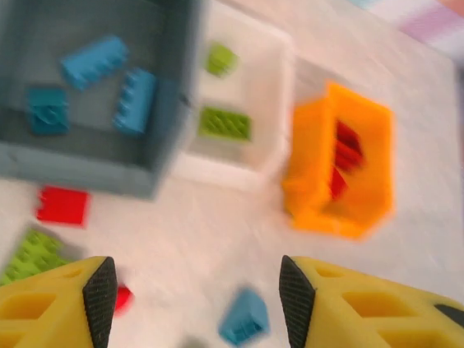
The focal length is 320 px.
In a coordinate system for this image where y increases upward, would the blue brick at (97, 60) get a lower y value than the long green lego at (34, 257)? Answer: no
If the photo were cut along a vertical line running between the long green lego at (34, 257) and the small green lego at (221, 123), which piece would hold the long green lego at (34, 257), the left or right one? Answer: left
In the camera view, which side of the long green lego at (34, 257), right or left, faces away from the gripper? Answer: left
If the items were numbered upward starting from the bottom of the picture, which of the small green lego at (221, 123) or the blue brick at (97, 60) gets the smaller number? Answer: the small green lego
Suppose the picture is drawn on a screen starting at its top row. Which shows up first, the small green lego at (221, 123) or the long green lego at (34, 257)? Answer: the small green lego
If the small green lego at (221, 123) is towed to the left on screen, is it being pulled toward the blue brick at (97, 60)? Answer: yes
